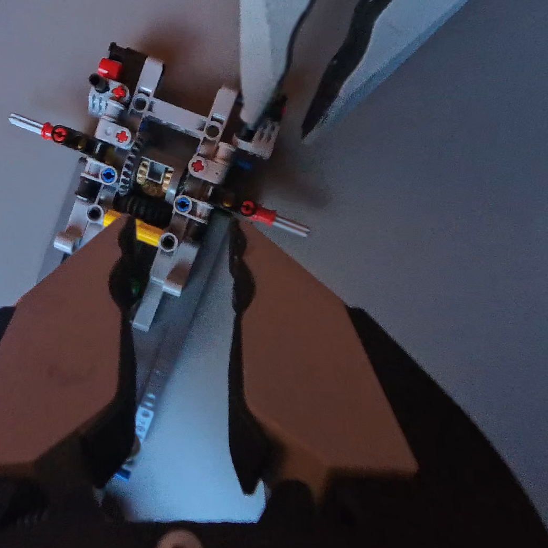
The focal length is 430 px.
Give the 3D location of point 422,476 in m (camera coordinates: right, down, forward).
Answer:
(0.020, 0.030, 0.069)

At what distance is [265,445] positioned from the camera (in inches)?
2.81

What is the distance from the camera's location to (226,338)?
0.643 ft

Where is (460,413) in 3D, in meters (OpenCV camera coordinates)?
(0.029, 0.023, 0.080)

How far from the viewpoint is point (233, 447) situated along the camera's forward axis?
8.2 cm

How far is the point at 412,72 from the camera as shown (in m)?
0.190

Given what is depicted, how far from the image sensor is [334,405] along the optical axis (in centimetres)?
7.7

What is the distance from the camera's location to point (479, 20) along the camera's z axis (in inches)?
7.47

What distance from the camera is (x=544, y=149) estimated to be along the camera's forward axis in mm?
198

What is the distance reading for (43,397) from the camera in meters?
0.067

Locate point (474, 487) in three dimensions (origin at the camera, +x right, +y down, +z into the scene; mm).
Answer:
(27, 30, 69)

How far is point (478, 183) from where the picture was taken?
197 mm

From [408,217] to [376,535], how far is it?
15.4 centimetres
